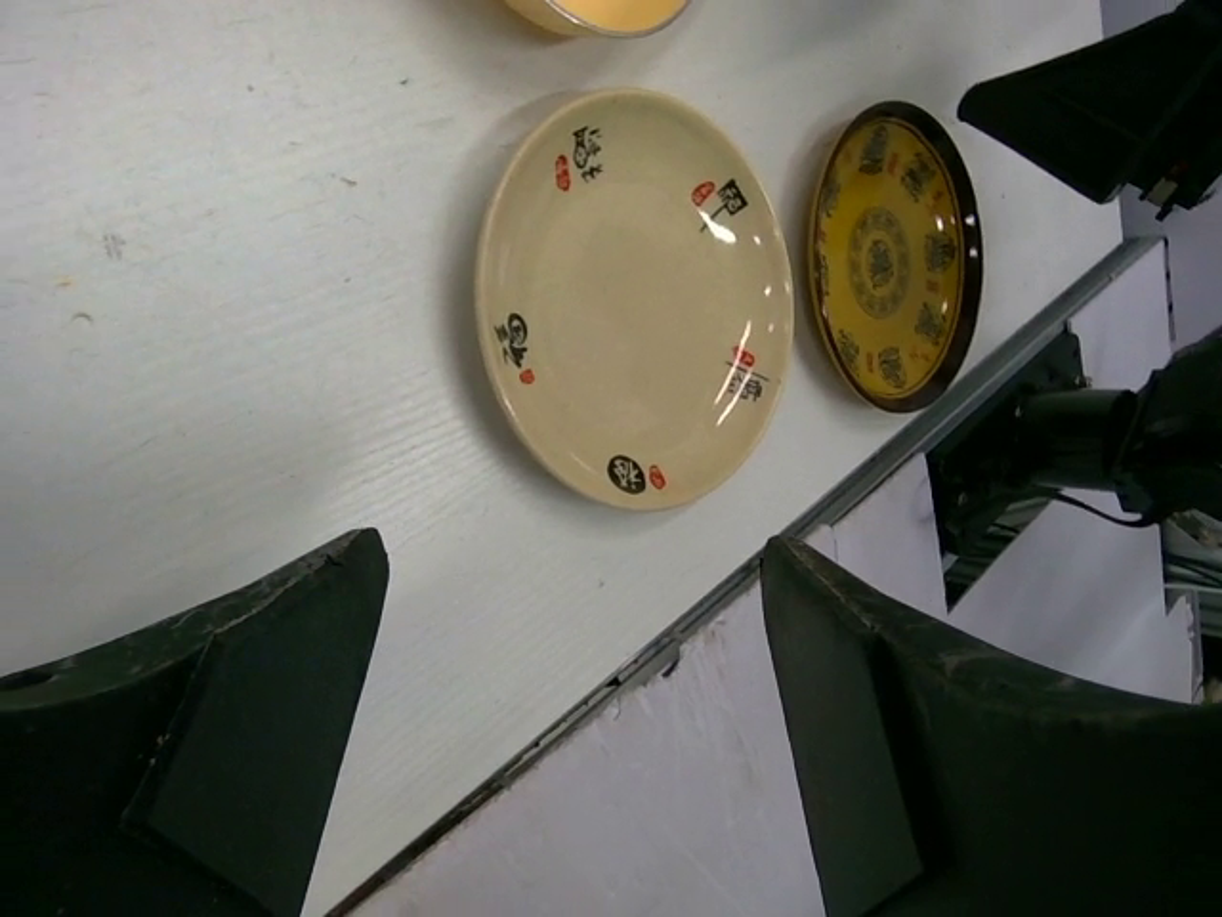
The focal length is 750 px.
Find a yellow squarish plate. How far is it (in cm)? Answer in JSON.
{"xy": [892, 247], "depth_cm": 38.7}
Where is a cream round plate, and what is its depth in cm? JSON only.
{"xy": [634, 281], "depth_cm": 28.7}
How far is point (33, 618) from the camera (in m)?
0.18
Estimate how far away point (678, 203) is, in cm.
29.6
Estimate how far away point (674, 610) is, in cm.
31.6
